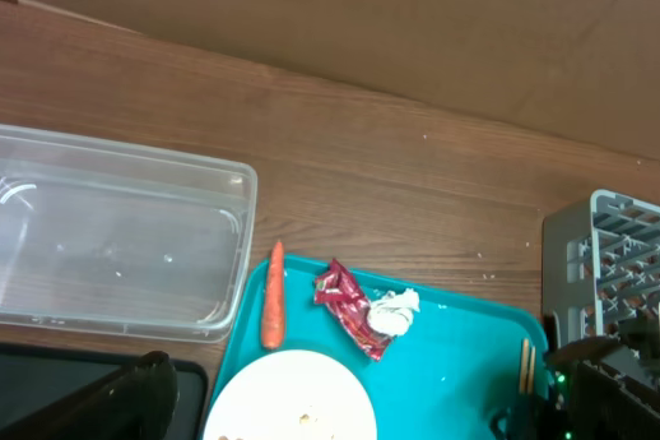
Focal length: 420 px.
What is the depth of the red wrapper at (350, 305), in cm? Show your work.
Physical size ≈ 11.8 cm
Edge pixels: (321, 276), (388, 343)
Size in pixels = √((388 - 321)² + (343 - 276)²) = 95 px
Distance from the camera = focal length · physical size / size in pixels = 420 · 11.8 / 95 = 52.2 cm
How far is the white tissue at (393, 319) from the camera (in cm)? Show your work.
Physical size ≈ 5.5 cm
Edge pixels: (393, 292), (393, 336)
Size in pixels = 336 - 292 = 44 px
Distance from the camera = focal length · physical size / size in pixels = 420 · 5.5 / 44 = 52.5 cm
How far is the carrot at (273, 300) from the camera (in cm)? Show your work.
Physical size ≈ 11.8 cm
Edge pixels: (273, 249), (273, 348)
Size in pixels = 348 - 249 = 99 px
Distance from the camera = focal length · physical size / size in pixels = 420 · 11.8 / 99 = 50.1 cm
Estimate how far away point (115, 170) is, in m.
0.492
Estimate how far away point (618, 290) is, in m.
0.627
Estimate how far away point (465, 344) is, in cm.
55.5
